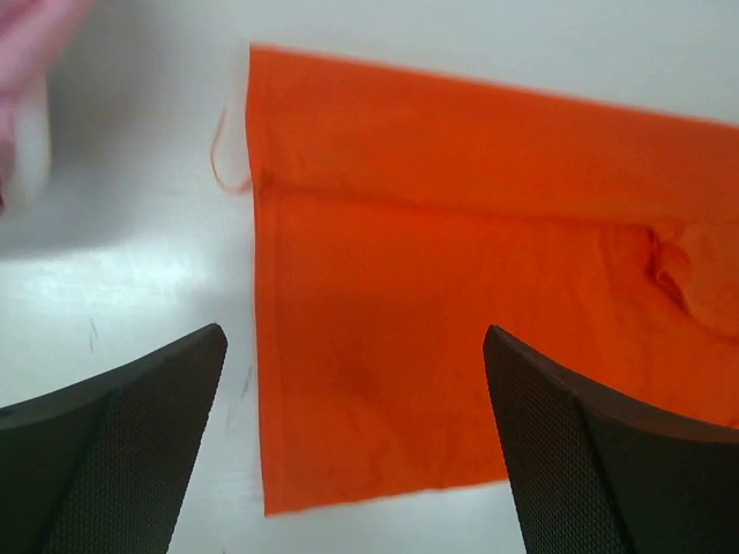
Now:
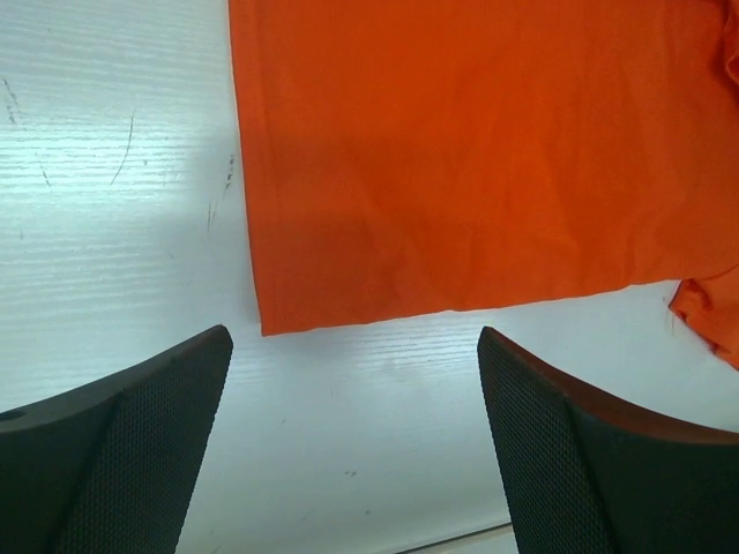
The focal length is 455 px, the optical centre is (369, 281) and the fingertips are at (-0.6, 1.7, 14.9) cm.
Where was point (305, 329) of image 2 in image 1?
[302, 509]
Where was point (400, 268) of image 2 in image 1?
[384, 454]
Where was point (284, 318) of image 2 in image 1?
[284, 499]
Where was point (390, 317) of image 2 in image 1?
[376, 497]
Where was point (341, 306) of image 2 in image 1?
[333, 488]
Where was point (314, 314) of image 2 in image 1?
[310, 496]
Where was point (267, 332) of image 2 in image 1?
[269, 512]
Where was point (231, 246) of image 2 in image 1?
[245, 437]
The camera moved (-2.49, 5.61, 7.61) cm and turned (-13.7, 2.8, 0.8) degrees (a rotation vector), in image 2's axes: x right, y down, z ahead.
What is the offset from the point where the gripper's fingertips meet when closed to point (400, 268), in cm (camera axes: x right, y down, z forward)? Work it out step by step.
Same point in image 1: (384, 454)
Lens distortion: small
Without the rotation = (384, 454) rotated by (13.7, -2.8, -0.8) degrees = (363, 338)
Parallax in y = 338 - 268 = 70 px
Pixels from centre = 338 - 281 = 57 px
Depth = (focal length × move down - pixels from centre × move ahead) / parallax = (455 × 5.61 - 57 × 7.61) / 70 = (2552.55 - 433.77) / 70 = 2118.78 / 70 = 30.3 cm
Right of the camera = (x - centre x) × depth / focal length = (400 - 369) × 30.3 / 455 = 2.1 cm
Down from the camera = (y - centre y) × depth / focal length = (268 - 281) × 30.3 / 455 = -0.9 cm
From the fingertips = (right, down, depth) - fingertips = (2.1, -0.9, 30.3) - (-0.6, 1.7, 14.9) = (2.7, -2.6, 15.4) cm
Would closing now pinch that exact spot? no
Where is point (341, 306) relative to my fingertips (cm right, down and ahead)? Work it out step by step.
Same point in image 1: (333, 488)
Lens distortion: small
Without the rotation = (333, 488) rotated by (13.7, -2.8, -0.8) degrees = (316, 369)
Parallax in y = 369 - 306 = 63 px
Pixels from centre = 369 - 281 = 88 px
Depth = (focal length × move down - pixels from centre × move ahead) / parallax = (455 × 5.61 - 88 × 7.61) / 63 = (2552.55 - 669.68) / 63 = 1882.87 / 63 = 29.9 cm
Right of the camera = (x - centre x) × depth / focal length = (341 - 369) × 29.9 / 455 = -1.8 cm
Down from the camera = (y - centre y) × depth / focal length = (306 - 281) × 29.9 / 455 = 1.6 cm
From the fingertips = (right, down, depth) - fingertips = (-1.8, 1.6, 29.9) - (-0.6, 1.7, 14.9) = (-1.2, -0.1, 15.0) cm
Would closing now pinch that exact spot? no
